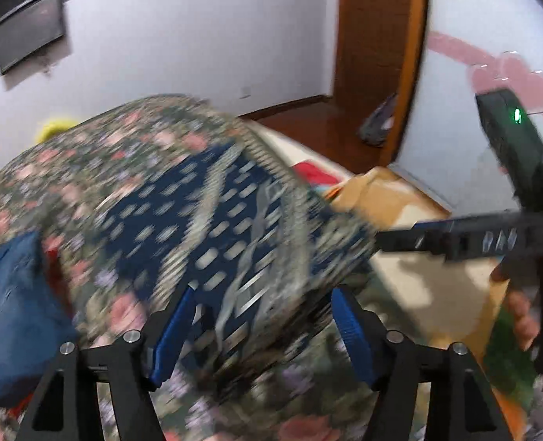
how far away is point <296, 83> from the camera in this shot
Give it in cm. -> 172.5 cm
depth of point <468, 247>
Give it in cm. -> 9.3 cm
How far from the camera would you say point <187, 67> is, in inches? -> 44.9 in
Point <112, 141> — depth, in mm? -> 450 mm
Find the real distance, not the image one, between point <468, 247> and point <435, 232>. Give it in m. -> 0.022 m
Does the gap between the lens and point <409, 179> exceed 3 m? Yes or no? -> no
